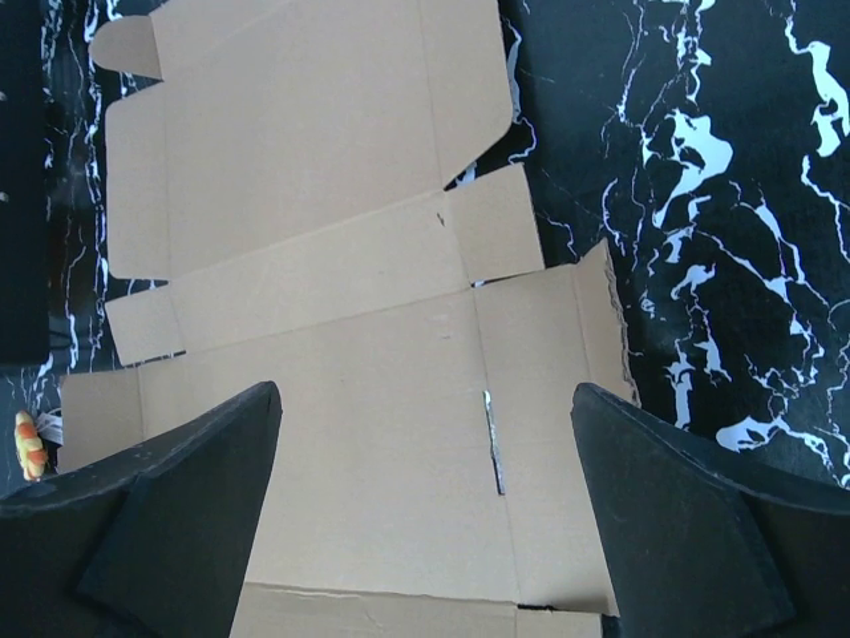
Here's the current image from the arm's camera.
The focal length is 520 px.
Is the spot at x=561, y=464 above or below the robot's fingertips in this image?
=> below
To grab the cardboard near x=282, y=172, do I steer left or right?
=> left
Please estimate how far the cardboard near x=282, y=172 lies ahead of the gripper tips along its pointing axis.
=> 24.9 centimeters
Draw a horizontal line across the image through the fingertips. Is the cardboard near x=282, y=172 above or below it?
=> above
